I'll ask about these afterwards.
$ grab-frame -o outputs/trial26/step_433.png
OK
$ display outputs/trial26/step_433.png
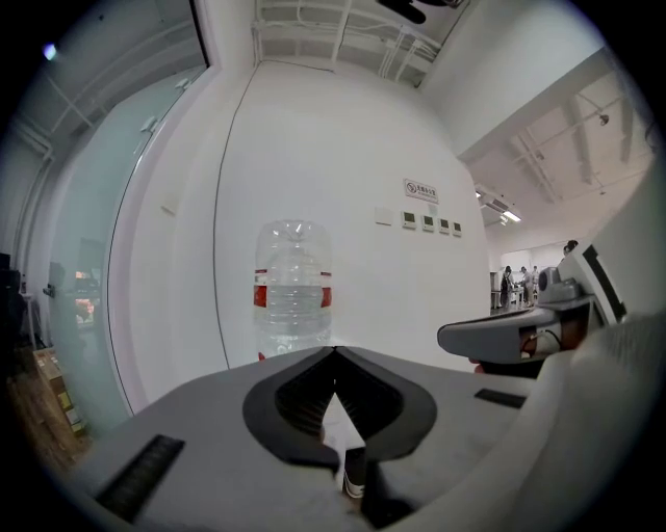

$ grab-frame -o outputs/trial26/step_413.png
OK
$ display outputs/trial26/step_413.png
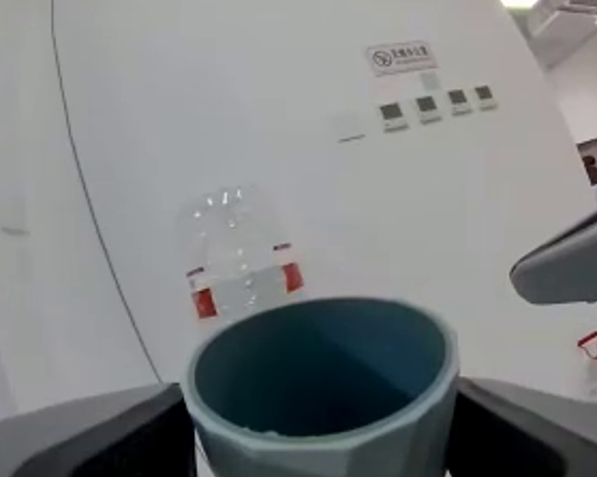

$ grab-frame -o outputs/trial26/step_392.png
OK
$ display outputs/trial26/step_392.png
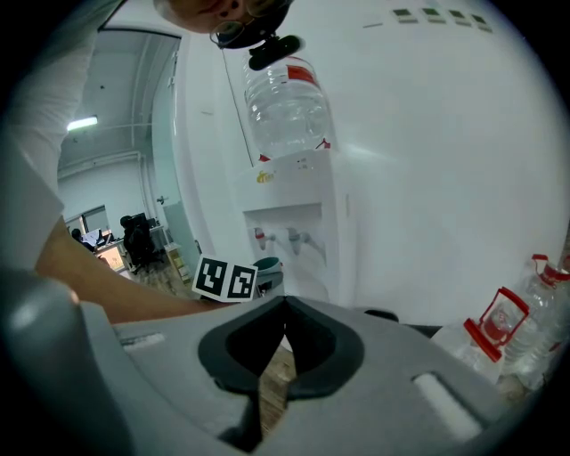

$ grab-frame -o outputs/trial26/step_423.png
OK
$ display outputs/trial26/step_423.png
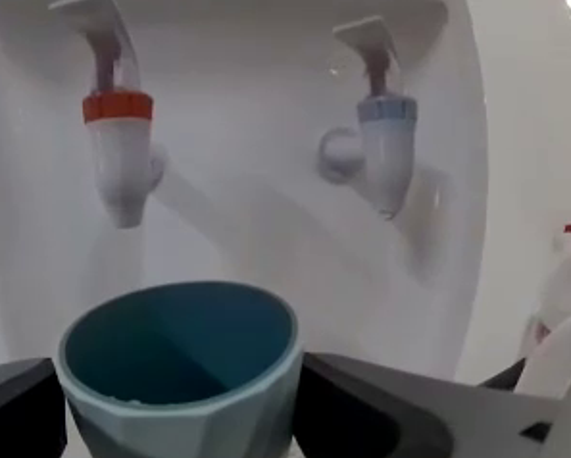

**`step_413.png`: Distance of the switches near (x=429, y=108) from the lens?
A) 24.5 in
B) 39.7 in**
B)

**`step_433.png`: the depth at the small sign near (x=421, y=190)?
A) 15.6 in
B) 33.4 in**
B)

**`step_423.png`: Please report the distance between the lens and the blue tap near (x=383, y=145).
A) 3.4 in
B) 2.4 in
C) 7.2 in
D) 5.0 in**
D)

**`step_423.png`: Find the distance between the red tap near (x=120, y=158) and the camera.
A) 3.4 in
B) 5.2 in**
A)

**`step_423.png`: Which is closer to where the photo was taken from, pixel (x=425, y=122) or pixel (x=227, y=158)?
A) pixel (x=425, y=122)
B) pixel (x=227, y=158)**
B)

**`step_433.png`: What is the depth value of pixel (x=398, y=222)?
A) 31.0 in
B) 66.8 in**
A)

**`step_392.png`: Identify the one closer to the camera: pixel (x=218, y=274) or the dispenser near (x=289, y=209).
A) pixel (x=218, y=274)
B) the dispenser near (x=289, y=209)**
A)

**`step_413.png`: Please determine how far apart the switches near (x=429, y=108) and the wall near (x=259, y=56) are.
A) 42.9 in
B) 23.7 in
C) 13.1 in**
B)

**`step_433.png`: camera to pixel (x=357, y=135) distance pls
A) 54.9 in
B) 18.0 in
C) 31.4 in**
C)

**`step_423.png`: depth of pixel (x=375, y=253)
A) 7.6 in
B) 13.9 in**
A)

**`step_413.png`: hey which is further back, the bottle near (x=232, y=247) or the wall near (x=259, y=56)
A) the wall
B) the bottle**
A)

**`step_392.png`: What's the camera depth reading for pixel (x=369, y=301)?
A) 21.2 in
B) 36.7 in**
A)

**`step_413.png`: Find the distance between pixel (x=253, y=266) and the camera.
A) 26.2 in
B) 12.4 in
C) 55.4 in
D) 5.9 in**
A)

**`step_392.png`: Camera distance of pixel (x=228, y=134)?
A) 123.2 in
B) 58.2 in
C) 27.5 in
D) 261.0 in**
C)

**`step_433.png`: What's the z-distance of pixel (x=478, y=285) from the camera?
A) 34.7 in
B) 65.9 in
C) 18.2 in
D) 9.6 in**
A)

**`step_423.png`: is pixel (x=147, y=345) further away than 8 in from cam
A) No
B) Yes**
A)

